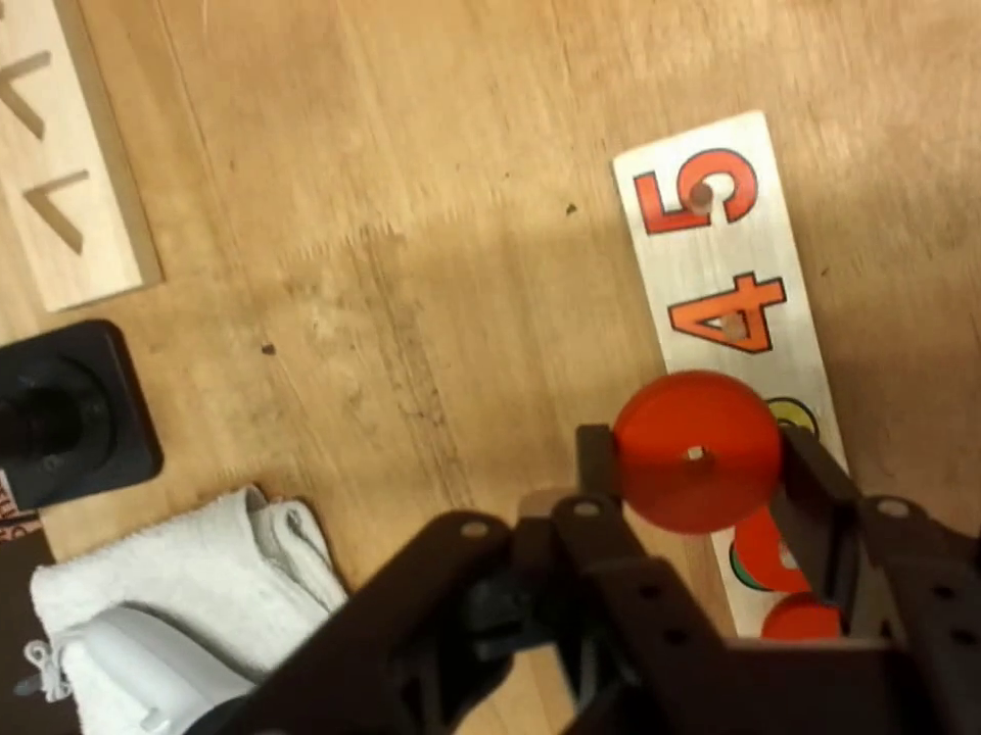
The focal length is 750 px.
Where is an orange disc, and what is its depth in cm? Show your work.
Location: (695, 430)
Edges: (688, 371), (710, 532)
Size in pixels = sqrt((710 - 688)**2 + (532 - 371)**2) = 162 px
Actual size ~ 3.6 cm
Distance = focal length * actual size / size in pixels = 750 * 3.6 / 162 = 16.7 cm
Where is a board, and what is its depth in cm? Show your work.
Location: (700, 190)
Edges: (654, 325), (804, 287)
Size in pixels = sqrt((804 - 654)**2 + (325 - 287)**2) = 155 px
Actual size ~ 5.6 cm
Distance = focal length * actual size / size in pixels = 750 * 5.6 / 155 = 27.1 cm
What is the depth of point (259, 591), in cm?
32.3
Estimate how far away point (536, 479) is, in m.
0.306
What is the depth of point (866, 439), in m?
0.276
